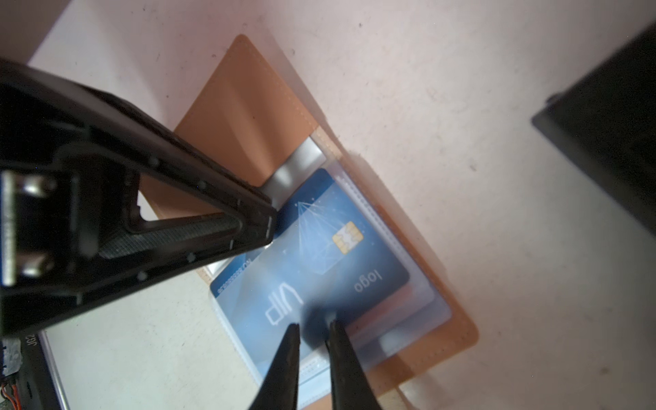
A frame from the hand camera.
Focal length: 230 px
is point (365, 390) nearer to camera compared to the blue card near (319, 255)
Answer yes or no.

yes

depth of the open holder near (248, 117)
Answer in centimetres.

11.2

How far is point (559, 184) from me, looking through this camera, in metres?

0.075

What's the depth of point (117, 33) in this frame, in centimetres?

17.2

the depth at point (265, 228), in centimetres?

9.6

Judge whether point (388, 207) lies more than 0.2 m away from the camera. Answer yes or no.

no

